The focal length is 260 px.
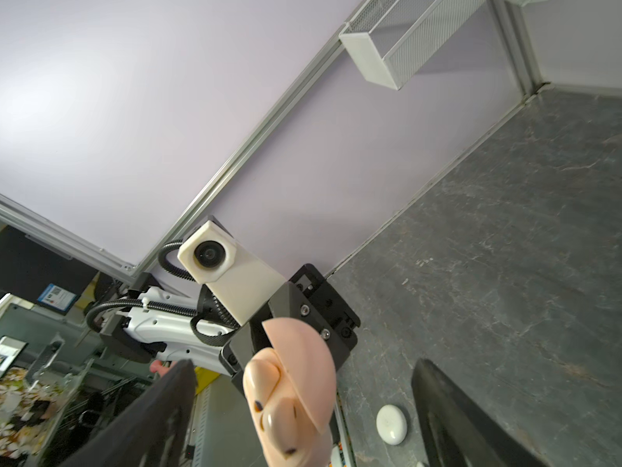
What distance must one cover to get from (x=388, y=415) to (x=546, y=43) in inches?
29.02

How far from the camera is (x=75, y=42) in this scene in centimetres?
44.4

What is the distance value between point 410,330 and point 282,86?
1.708ft

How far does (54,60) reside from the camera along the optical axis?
449 mm

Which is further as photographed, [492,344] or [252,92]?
[252,92]

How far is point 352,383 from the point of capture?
524 millimetres

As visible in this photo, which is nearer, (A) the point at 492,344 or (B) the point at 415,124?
(A) the point at 492,344

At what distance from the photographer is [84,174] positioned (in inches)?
21.42

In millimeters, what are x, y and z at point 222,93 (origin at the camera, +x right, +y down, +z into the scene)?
(-183, -269, 526)

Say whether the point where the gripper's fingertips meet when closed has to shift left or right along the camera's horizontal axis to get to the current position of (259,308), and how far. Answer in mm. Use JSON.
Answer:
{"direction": "left", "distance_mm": 36}

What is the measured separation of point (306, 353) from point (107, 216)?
2.263 ft

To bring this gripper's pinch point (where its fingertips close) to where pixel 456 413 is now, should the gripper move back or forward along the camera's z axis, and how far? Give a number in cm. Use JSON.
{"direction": "back", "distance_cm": 2.2}

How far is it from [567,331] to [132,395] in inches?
122.95

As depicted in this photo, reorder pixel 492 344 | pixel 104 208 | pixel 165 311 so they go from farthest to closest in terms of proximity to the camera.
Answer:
pixel 104 208
pixel 492 344
pixel 165 311

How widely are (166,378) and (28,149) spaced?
2.323 ft

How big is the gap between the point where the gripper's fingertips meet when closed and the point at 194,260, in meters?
0.115

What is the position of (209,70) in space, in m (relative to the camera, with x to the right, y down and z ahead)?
(-0.202, -0.301, 0.503)

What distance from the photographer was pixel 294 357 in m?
0.102

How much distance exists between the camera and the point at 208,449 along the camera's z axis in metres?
0.703

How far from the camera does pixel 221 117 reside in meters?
0.545

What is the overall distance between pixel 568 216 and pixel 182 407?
56.4 centimetres

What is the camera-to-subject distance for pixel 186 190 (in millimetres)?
599

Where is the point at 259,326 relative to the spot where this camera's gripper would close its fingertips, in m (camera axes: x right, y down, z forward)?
(-0.033, 0.013, 0.090)

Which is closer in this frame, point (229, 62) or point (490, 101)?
point (229, 62)

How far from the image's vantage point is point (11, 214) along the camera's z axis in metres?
0.549

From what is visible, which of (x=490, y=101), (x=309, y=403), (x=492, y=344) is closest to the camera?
(x=309, y=403)

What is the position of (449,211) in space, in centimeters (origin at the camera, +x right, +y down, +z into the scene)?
(30.2, -4.5, 58.2)
